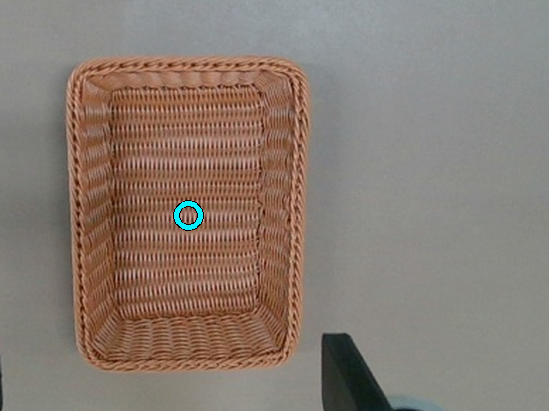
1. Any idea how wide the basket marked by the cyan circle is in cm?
24.2 cm
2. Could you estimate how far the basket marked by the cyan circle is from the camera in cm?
62.6 cm
